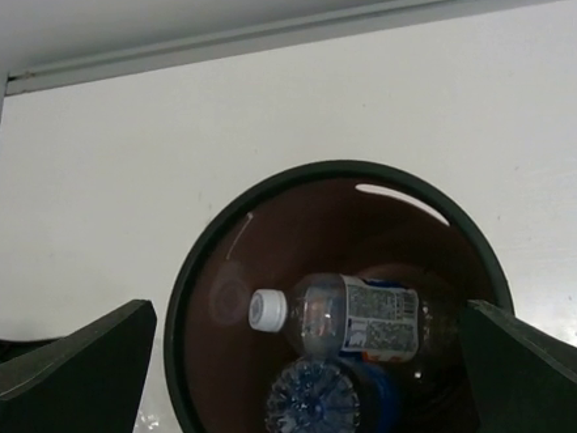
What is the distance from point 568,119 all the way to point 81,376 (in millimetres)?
515

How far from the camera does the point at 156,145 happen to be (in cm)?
65.8

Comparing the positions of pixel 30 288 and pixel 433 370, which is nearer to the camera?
pixel 433 370

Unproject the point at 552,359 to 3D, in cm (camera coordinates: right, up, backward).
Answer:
(5.0, -2.7, -9.4)

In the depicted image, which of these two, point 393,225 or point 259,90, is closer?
point 393,225

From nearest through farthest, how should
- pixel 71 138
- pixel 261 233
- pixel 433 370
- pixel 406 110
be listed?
pixel 261 233, pixel 433 370, pixel 406 110, pixel 71 138

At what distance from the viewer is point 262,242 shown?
14.11 inches

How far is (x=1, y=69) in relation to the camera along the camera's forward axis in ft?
2.800

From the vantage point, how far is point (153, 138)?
663mm

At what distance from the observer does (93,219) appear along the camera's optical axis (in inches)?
26.08

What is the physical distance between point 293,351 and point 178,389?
0.113 meters

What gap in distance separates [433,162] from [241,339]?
282 millimetres

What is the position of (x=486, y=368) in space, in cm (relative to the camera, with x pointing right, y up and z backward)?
(5.0, -3.8, -12.5)

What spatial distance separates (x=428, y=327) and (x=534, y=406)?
12.55 inches

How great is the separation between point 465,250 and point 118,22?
1.986ft

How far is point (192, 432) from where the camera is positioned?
0.951 feet

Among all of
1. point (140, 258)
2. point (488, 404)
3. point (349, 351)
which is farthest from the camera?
point (140, 258)

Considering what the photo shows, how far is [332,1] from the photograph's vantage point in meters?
0.636

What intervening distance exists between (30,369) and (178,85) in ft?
2.018

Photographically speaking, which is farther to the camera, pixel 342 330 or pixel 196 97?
pixel 196 97

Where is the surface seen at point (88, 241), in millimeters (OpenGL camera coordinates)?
(-250, -32, -656)

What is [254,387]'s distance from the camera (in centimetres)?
35.3

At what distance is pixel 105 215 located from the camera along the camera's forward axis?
65.7 centimetres
